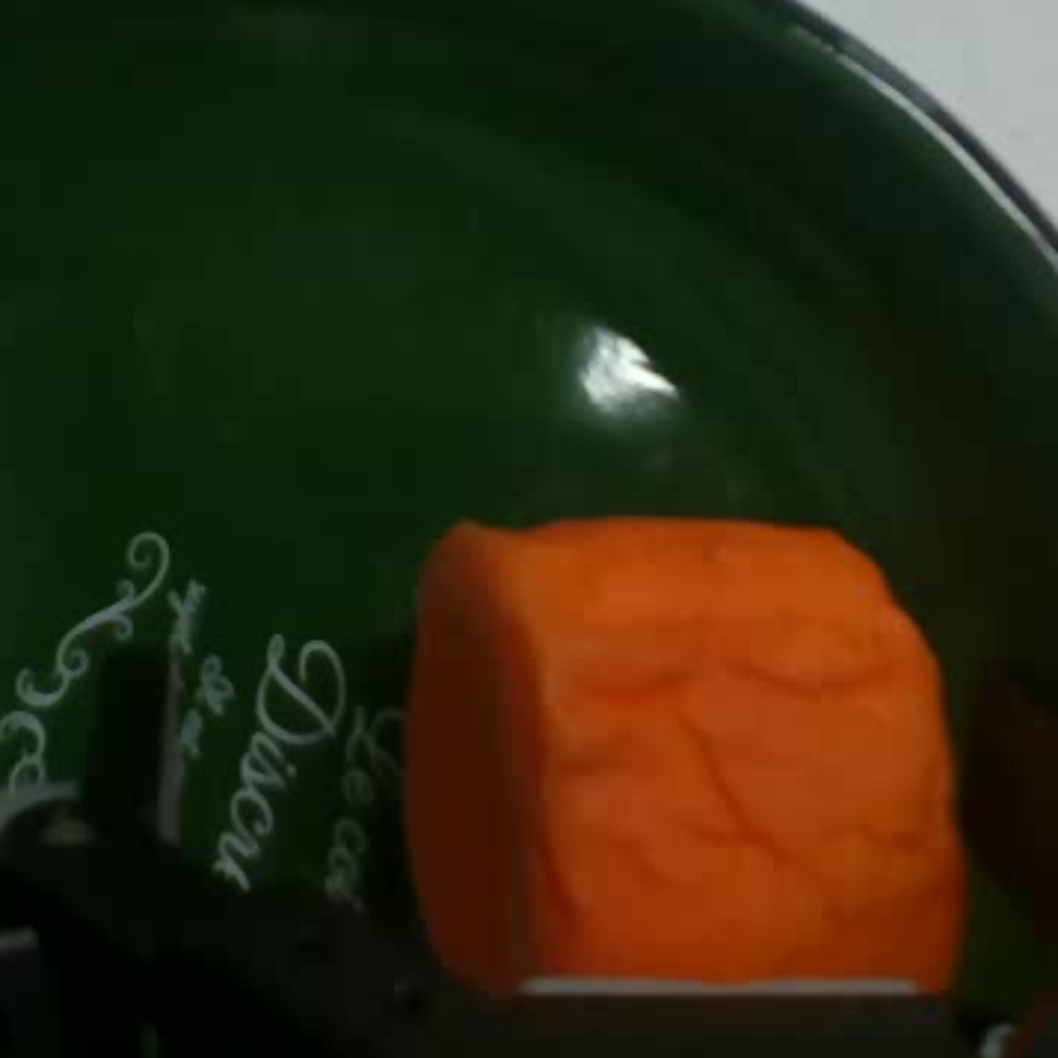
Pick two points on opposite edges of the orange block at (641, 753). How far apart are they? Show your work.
True size ~ 6.1 cm
Edge pixels: (407, 752), (952, 756)
Size in the image = sqrt((952 - 407)**2 + (756 - 752)**2) = 545 px
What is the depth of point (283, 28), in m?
0.245
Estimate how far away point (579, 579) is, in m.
0.185
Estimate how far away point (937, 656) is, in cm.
22.6
